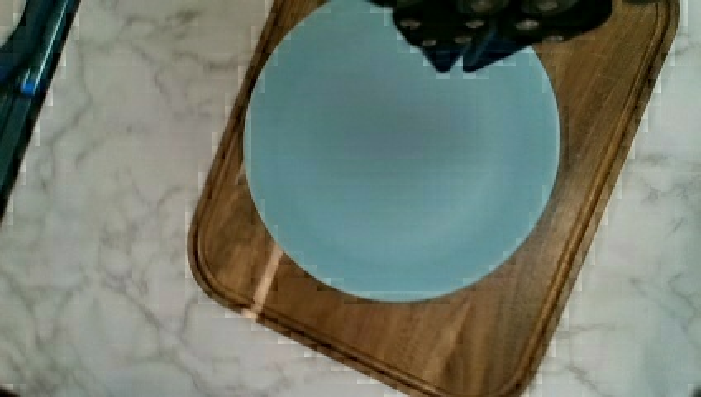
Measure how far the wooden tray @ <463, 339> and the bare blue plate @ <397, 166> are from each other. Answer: 15.2 centimetres
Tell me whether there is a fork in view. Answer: No, there isn't.
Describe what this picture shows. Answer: A plain light blue round dish sits on a brown wooden board on a marble-patterned surface, with dark gripper tips at the top and part of a dark object at the upper left.
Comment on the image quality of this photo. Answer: The image is somewhat soft, with blocky compression artifacts visible.
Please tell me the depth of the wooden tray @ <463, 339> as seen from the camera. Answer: 41.6 centimetres
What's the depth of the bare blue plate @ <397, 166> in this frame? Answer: 42.5 centimetres
